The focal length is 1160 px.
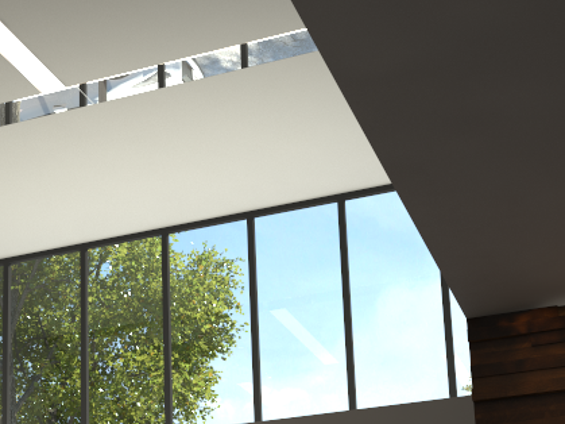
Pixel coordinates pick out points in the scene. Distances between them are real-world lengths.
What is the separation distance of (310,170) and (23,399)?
3541mm

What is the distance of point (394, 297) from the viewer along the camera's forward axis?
10286 millimetres

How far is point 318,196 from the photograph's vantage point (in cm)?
1085

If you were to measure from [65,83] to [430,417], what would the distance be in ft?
12.1

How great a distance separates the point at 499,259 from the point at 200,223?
737cm

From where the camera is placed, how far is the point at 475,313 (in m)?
4.43

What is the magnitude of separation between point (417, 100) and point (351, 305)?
7.49 metres

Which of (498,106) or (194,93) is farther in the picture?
(194,93)

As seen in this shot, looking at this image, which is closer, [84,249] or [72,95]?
[72,95]

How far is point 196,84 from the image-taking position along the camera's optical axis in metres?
8.99

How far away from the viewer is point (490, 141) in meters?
3.18

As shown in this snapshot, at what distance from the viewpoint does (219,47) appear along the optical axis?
28.1ft

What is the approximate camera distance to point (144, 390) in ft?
35.1

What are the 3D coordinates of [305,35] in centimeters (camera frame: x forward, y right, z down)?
(851, 15, -118)

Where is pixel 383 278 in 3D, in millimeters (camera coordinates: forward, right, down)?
(10383, 886, 593)

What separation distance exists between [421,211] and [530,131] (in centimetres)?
51

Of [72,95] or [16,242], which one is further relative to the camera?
[16,242]

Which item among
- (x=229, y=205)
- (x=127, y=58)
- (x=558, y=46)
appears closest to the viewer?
(x=558, y=46)

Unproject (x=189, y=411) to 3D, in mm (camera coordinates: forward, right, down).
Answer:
(10479, -842, 1791)

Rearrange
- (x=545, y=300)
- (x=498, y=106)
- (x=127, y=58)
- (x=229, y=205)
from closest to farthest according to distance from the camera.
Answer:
(x=498, y=106) → (x=545, y=300) → (x=127, y=58) → (x=229, y=205)

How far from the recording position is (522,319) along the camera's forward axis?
4401mm

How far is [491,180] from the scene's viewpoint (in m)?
3.40

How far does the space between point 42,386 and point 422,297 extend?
12.3 feet
